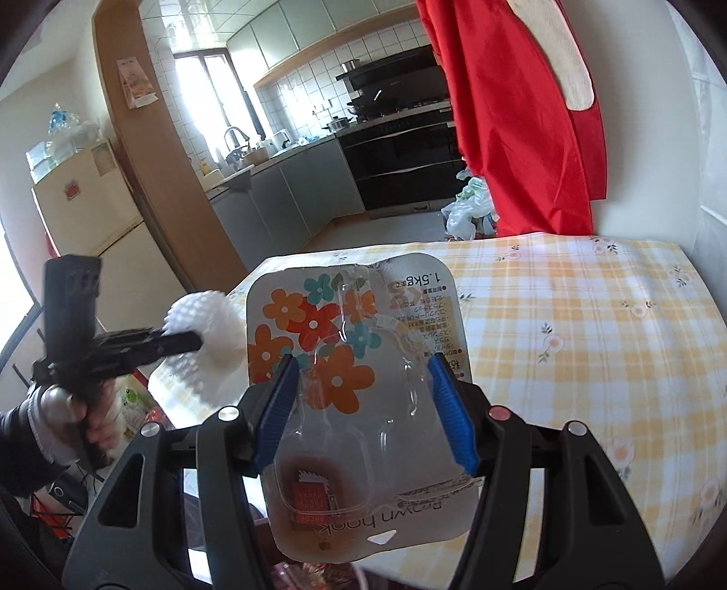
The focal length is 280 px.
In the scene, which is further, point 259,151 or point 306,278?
point 259,151

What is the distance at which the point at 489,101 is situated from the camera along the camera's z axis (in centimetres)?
36.8

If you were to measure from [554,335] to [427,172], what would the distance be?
5.925 feet

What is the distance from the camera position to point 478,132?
42.5 cm

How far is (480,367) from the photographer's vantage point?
0.324m

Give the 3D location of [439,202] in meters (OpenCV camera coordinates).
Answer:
(0.563, -0.660, 1.971)

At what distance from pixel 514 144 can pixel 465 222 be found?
2.485 ft

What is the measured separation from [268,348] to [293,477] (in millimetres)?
62

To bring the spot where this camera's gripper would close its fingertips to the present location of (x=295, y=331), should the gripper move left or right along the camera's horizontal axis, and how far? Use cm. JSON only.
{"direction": "left", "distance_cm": 3.4}

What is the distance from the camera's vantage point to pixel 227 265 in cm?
139.2

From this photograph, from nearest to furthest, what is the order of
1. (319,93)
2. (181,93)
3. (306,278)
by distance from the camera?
1. (306,278)
2. (181,93)
3. (319,93)

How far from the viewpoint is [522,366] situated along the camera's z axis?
299mm

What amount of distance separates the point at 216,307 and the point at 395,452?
19.7 centimetres

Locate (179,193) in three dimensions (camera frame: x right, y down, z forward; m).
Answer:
(-0.924, -0.489, 1.115)

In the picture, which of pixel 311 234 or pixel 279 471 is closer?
pixel 279 471

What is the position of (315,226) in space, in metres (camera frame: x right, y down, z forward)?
(-0.396, -0.522, 2.198)

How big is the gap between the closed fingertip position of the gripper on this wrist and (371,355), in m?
0.011

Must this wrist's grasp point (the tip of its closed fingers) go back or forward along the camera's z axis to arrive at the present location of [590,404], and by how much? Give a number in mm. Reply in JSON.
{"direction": "forward", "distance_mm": 87}

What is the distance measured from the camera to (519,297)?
1.290 feet

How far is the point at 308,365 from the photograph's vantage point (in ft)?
0.403

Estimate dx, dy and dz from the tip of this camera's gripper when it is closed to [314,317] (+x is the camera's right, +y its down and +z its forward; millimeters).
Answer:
(-25, -24, 2)

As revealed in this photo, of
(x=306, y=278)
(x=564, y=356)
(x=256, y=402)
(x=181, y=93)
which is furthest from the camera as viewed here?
(x=181, y=93)

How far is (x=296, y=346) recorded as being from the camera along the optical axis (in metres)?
0.127

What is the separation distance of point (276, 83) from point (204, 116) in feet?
2.942

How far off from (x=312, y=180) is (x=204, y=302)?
7.072ft

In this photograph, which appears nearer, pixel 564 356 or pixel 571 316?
pixel 564 356

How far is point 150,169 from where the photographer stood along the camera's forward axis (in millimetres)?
955
